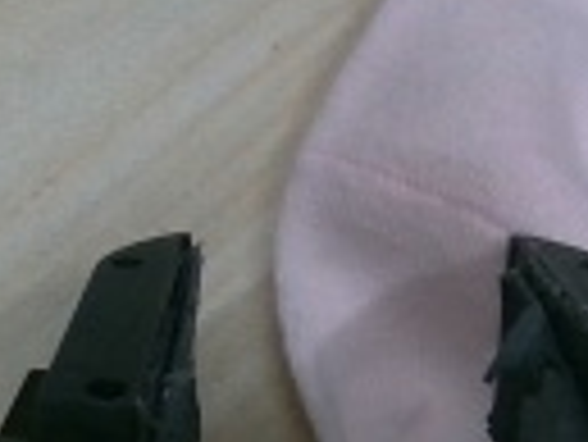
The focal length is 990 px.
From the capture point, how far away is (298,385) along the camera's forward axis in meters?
0.116

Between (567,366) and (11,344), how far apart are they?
6.3 cm

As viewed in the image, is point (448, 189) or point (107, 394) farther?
point (448, 189)

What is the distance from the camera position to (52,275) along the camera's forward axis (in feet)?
0.382

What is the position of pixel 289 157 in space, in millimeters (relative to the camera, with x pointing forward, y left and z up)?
(124, 1, 8)

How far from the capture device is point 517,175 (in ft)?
0.399

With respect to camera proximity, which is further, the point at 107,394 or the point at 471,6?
the point at 471,6

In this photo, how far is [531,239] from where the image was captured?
10.0 centimetres

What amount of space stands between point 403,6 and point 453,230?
3.1 centimetres

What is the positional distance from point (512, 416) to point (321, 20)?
6.1cm

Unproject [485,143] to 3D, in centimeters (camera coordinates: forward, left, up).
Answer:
(12.5, -2.4, 1.0)

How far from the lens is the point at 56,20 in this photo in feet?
0.414

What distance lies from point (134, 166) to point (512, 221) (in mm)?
46

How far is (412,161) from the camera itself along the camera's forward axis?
4.87 inches

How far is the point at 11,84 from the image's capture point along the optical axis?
123 mm

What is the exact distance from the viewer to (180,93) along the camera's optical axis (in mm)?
125

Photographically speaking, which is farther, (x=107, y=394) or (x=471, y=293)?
(x=471, y=293)

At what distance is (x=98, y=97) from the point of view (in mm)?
124

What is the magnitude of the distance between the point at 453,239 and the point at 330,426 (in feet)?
0.089

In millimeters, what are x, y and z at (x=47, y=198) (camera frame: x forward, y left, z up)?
(119, 30, 3)

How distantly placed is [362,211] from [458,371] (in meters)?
0.023
